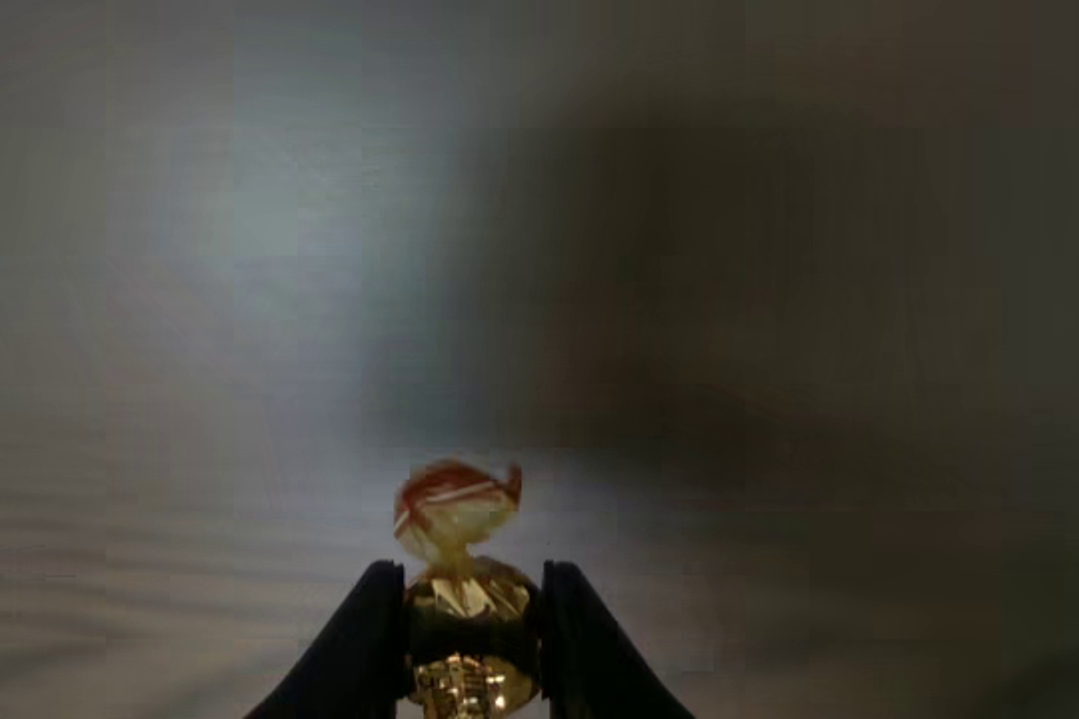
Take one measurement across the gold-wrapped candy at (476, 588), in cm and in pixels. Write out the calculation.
Real size ≈ 1.7 cm
Endpoints: (405, 595), (533, 584)
Apparent size = √((533 - 405)² + (595 - 584)²) = 128 px
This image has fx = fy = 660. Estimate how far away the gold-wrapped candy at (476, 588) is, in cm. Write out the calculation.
Distance = focal length × real size / apparent size = 660 × 1.7 / 128 = 8.8 cm
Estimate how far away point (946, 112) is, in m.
0.136
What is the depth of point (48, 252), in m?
0.149
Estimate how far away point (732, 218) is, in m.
0.142
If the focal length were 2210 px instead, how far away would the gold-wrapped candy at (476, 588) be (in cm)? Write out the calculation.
Distance = focal length × real size / apparent size = 2210 × 1.7 / 128 = 29.4 cm
